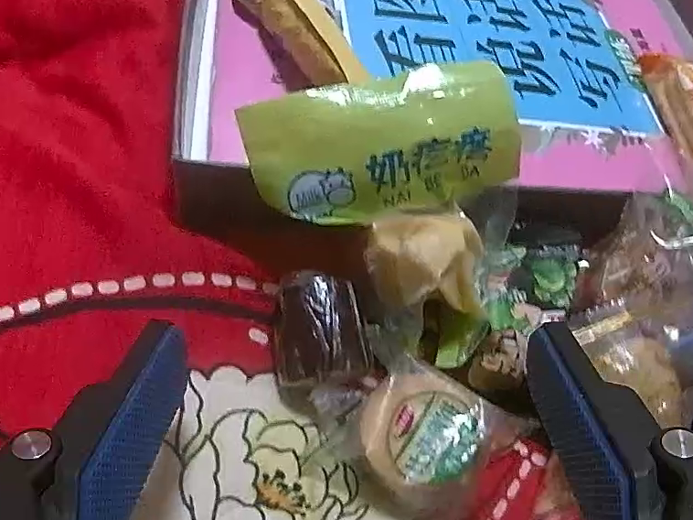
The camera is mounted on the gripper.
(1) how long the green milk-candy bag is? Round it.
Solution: 8 centimetres
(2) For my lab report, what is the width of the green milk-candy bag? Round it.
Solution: 4 centimetres
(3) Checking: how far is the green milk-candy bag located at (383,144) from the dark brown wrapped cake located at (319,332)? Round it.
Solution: 5 centimetres
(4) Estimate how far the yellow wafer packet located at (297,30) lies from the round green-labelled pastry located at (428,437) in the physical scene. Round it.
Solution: 15 centimetres
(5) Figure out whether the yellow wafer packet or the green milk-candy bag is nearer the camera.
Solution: the green milk-candy bag
